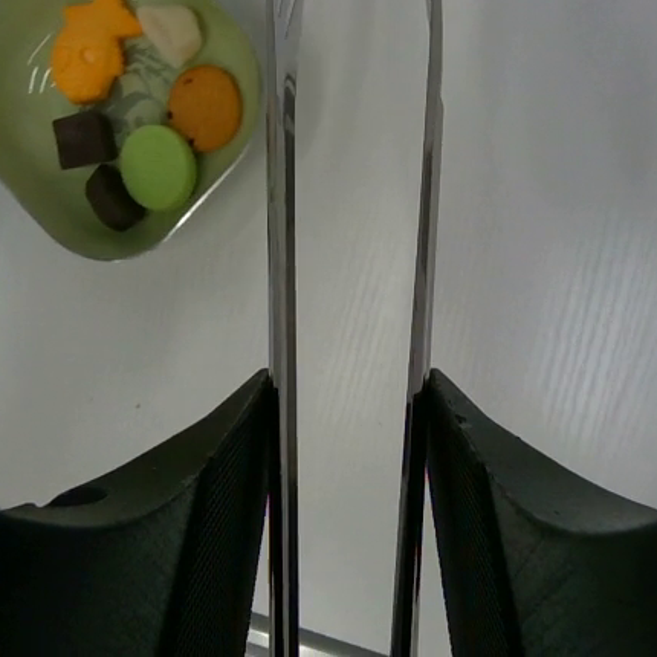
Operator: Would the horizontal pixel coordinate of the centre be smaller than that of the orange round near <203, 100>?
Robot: no
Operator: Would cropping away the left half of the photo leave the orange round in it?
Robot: no
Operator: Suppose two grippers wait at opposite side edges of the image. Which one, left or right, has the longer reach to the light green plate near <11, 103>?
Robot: right
